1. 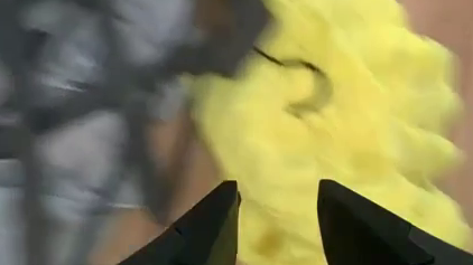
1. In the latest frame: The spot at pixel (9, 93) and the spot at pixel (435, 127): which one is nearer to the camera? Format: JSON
{"estimate": "spot at pixel (9, 93)"}
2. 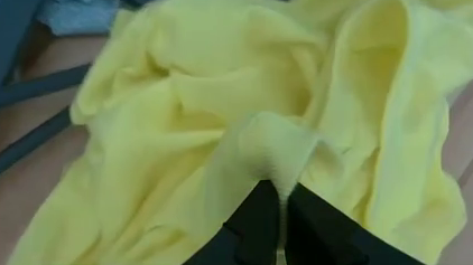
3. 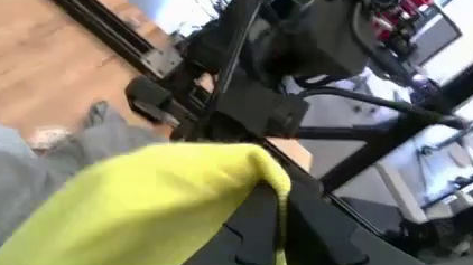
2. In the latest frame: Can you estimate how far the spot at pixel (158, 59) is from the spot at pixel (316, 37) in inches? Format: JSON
{"estimate_in": 20.9}
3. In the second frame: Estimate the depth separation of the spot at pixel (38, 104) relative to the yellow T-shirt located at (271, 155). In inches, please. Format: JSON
{"estimate_in": 4.8}
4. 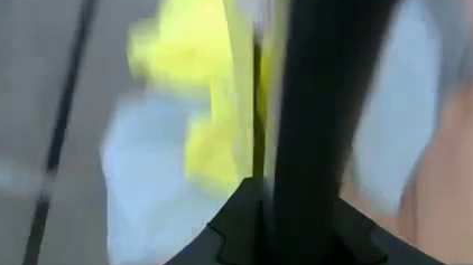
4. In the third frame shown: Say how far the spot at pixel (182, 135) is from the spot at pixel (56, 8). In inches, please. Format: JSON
{"estimate_in": 21.2}
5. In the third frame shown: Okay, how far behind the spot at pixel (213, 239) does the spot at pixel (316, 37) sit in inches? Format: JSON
{"estimate_in": 8.2}
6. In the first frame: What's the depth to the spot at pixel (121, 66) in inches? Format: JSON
{"estimate_in": 12.4}
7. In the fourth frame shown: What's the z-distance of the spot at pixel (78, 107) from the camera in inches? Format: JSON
{"estimate_in": 67.4}
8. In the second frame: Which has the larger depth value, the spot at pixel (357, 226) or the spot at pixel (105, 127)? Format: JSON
{"estimate": "spot at pixel (105, 127)"}
